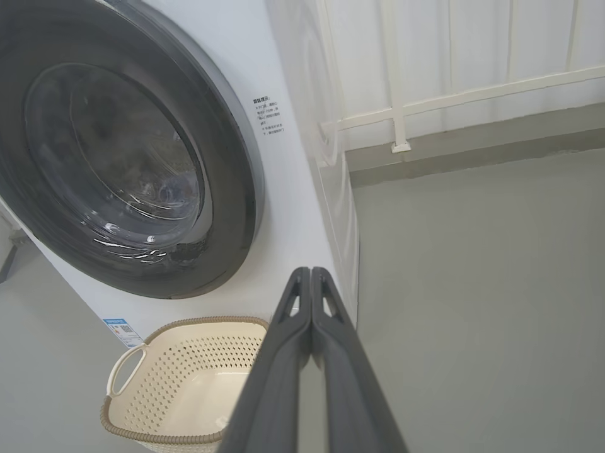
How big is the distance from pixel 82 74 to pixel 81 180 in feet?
0.69

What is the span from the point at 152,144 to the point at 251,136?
6.99 inches

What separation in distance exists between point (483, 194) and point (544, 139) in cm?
32.7

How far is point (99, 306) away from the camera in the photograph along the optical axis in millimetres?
687

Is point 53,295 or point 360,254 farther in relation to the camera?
point 53,295

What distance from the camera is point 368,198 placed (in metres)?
1.18

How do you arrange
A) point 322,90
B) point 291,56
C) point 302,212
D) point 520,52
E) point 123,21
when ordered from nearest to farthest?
point 123,21, point 291,56, point 302,212, point 322,90, point 520,52

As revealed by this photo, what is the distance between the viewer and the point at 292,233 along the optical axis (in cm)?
49.4

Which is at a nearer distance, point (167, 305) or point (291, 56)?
point (291, 56)

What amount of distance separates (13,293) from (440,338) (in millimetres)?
1732

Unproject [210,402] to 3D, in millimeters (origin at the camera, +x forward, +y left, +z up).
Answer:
(609, 191, -365)

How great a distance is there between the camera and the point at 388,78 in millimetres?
1218

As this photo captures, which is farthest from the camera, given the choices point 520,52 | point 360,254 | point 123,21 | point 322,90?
point 520,52

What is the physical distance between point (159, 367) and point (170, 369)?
0.095 ft

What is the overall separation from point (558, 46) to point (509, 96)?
0.684 ft

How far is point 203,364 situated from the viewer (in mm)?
665

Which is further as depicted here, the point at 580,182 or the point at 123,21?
the point at 580,182

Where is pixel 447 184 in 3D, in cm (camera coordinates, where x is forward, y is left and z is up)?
(111.4, -51.5, 15.0)

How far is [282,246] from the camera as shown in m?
0.51

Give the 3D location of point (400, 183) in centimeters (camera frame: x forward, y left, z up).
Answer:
(121.5, -37.7, 16.6)

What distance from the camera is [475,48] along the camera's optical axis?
112.9 centimetres

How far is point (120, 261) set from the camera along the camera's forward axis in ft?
1.83

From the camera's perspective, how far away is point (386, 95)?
125.0 centimetres
